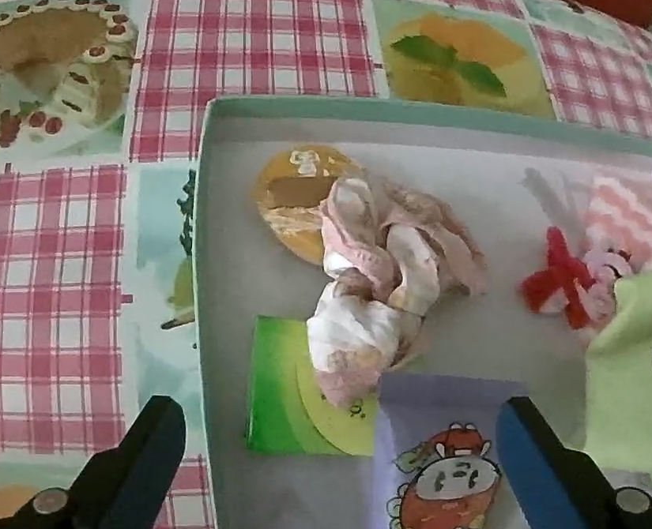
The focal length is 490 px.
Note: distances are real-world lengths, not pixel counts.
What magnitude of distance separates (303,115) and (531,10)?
0.222m

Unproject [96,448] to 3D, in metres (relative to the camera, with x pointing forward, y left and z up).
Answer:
(0.162, 0.089, -0.070)

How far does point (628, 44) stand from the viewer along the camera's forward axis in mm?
321

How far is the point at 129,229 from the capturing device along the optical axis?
19.3cm

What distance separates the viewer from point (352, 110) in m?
0.202

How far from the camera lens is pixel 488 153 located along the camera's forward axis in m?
0.239

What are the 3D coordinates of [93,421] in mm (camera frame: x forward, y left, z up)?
(165, 90, -60)

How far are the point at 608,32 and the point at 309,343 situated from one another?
1.192 ft

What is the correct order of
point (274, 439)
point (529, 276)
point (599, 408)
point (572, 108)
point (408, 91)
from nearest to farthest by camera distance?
1. point (274, 439)
2. point (599, 408)
3. point (529, 276)
4. point (408, 91)
5. point (572, 108)

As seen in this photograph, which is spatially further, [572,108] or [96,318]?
[572,108]

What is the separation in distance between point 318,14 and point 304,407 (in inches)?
8.26

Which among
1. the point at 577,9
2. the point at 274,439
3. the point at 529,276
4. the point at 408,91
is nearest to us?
the point at 274,439

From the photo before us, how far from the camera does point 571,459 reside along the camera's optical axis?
0.079 m

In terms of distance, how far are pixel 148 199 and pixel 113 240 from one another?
2.3 cm

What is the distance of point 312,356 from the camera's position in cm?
15.1

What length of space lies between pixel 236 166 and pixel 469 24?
184mm

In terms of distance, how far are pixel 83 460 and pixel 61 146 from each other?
0.451 ft

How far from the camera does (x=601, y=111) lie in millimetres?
281

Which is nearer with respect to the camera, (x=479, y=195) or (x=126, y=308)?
(x=126, y=308)

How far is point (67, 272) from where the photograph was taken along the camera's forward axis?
0.181 meters

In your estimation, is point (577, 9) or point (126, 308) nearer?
point (126, 308)

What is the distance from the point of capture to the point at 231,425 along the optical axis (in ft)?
0.564

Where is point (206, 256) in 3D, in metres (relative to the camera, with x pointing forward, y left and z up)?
(0.181, 0.045, 0.003)
